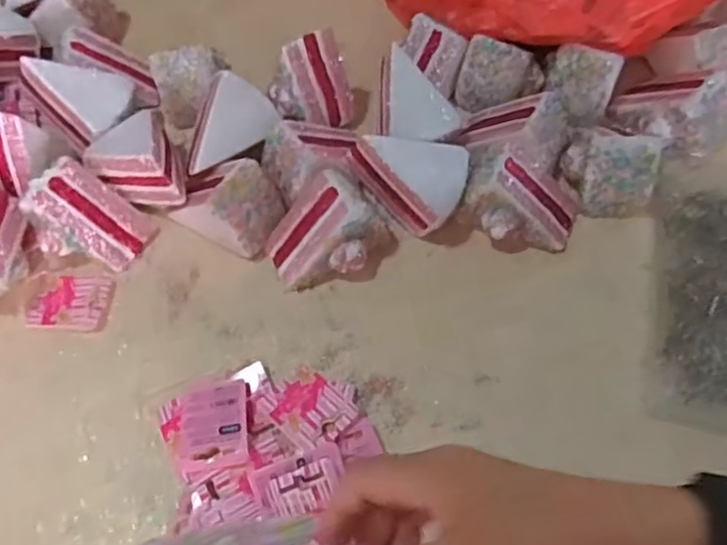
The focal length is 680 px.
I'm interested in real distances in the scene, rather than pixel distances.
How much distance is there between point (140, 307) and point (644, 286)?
0.394 meters

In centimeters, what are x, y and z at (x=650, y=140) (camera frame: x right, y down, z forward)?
(21.8, -10.1, 51.0)

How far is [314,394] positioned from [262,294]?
104 mm

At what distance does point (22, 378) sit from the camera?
518 mm

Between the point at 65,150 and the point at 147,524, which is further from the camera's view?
the point at 65,150

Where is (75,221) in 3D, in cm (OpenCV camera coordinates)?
(-22.5, -4.0, 53.6)

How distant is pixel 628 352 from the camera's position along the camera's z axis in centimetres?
50.7

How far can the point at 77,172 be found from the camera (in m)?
0.542

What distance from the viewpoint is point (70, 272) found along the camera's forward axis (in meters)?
0.560

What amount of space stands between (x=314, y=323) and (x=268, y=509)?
146 millimetres

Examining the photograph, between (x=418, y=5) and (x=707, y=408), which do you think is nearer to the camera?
(x=707, y=408)

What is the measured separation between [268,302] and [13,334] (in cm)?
19.9

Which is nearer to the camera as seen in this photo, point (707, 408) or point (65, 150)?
point (707, 408)

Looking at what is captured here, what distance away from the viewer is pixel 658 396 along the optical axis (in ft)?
1.595

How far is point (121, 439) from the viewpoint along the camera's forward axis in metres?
0.492

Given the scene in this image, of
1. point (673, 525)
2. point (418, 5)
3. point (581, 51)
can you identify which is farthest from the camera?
point (418, 5)

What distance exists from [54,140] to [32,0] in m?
0.199

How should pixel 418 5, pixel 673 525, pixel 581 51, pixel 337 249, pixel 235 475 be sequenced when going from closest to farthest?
pixel 673 525
pixel 235 475
pixel 337 249
pixel 581 51
pixel 418 5

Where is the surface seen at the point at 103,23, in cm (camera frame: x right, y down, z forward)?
(-25.6, -24.6, 67.0)

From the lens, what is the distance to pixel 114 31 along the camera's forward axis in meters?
0.690

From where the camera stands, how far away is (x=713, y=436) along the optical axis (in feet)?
1.508

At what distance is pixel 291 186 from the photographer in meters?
0.539

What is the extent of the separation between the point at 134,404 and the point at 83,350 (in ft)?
0.207
